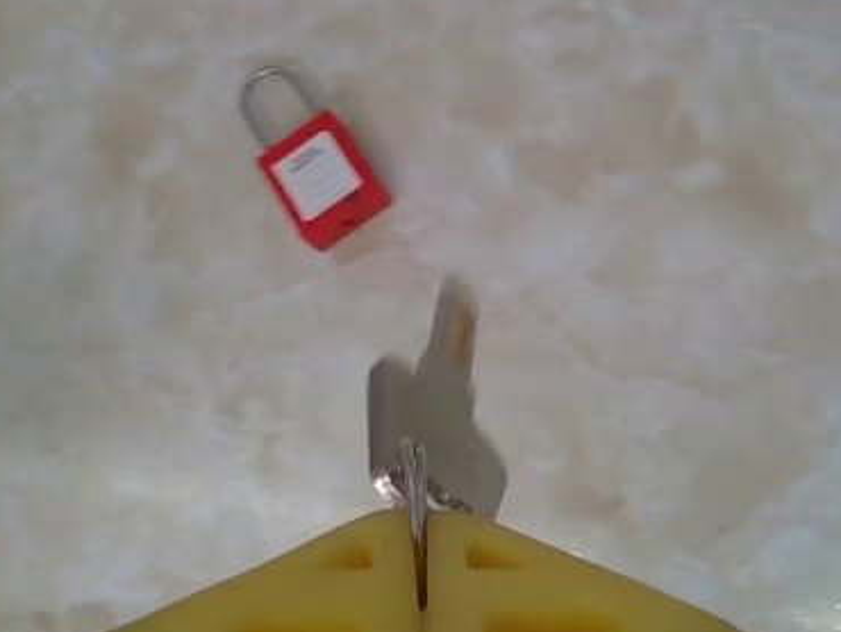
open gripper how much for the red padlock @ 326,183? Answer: 3.8 cm.
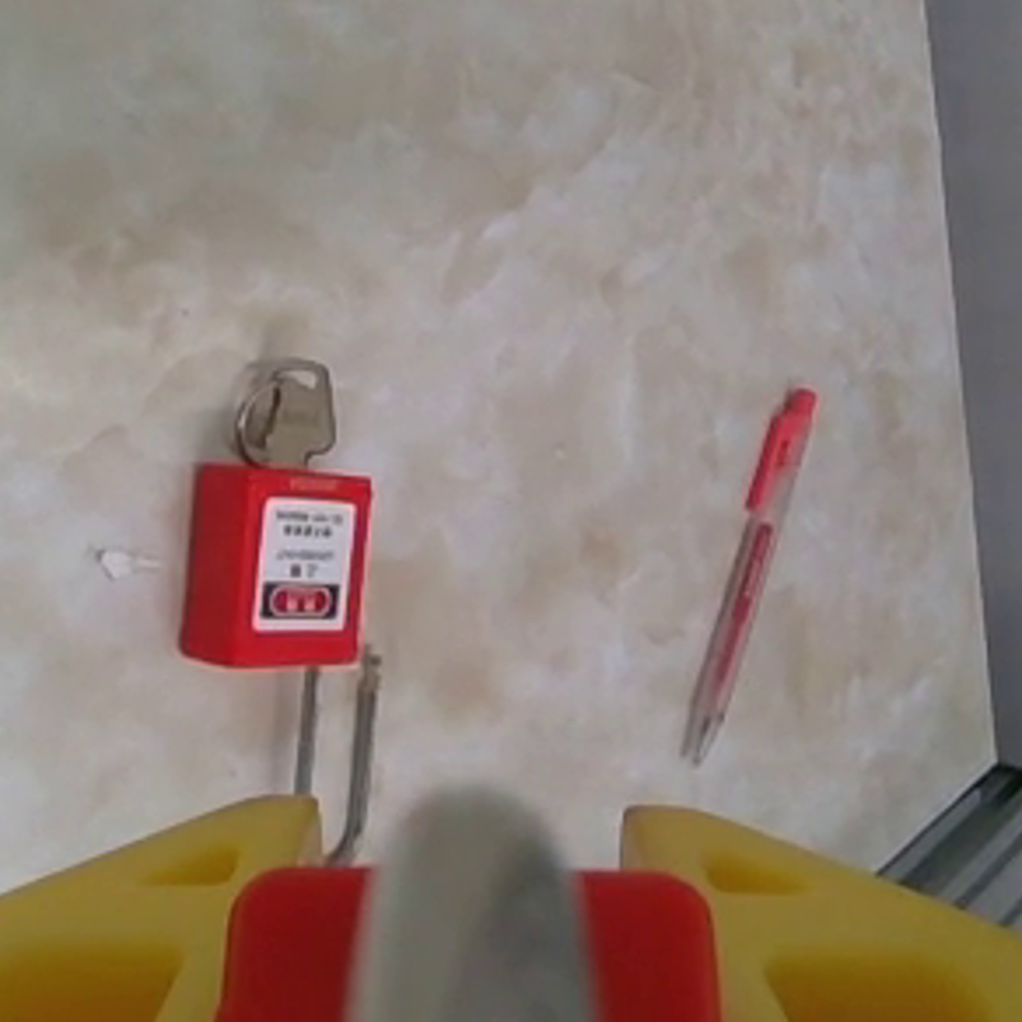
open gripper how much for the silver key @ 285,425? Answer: 2.4 cm.
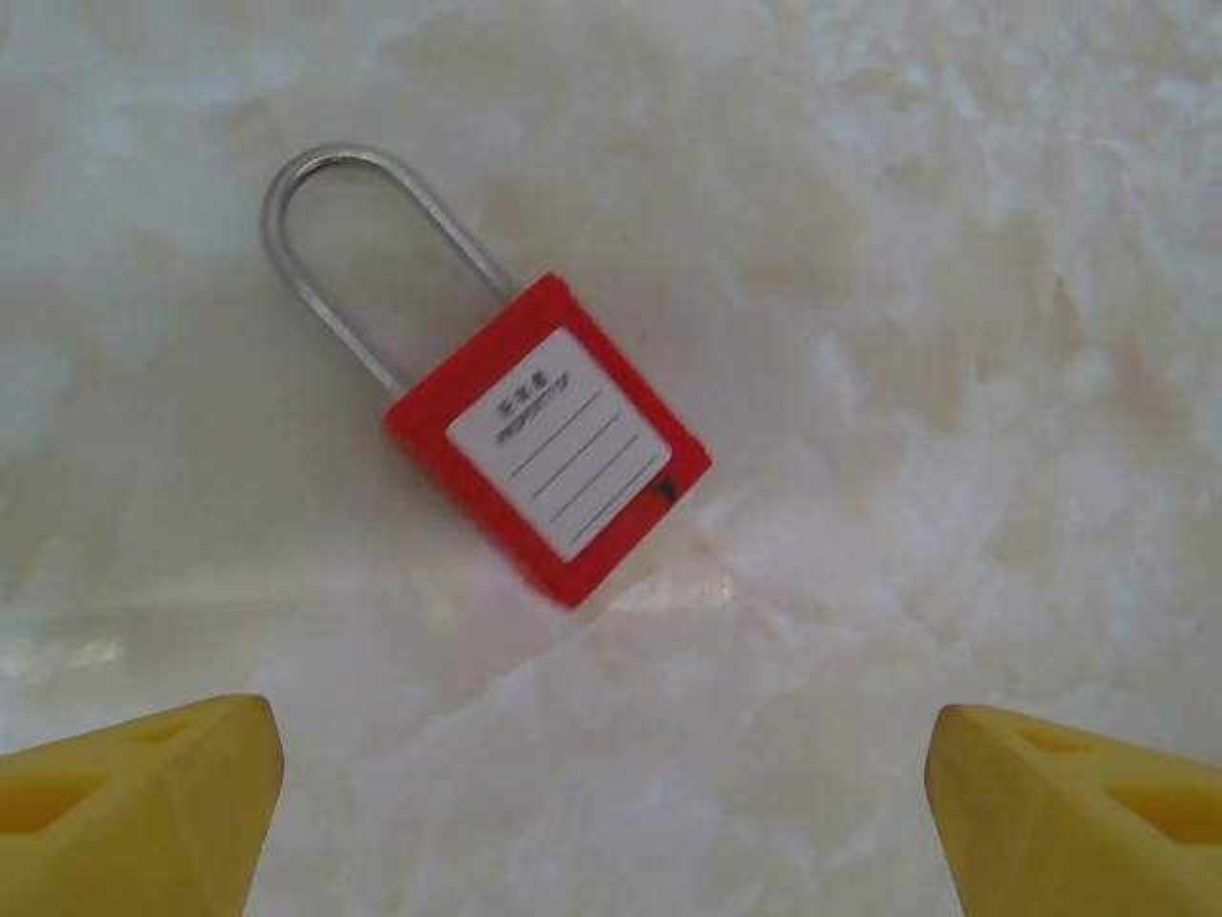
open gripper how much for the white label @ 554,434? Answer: 3.0 cm.
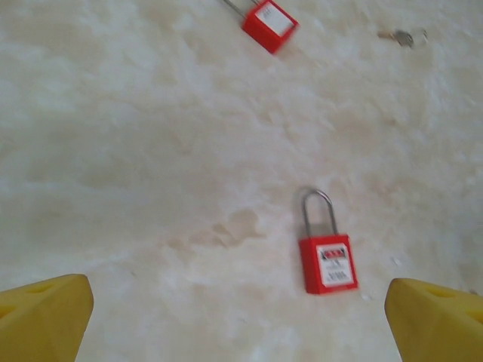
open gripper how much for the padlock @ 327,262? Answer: 4.2 cm.
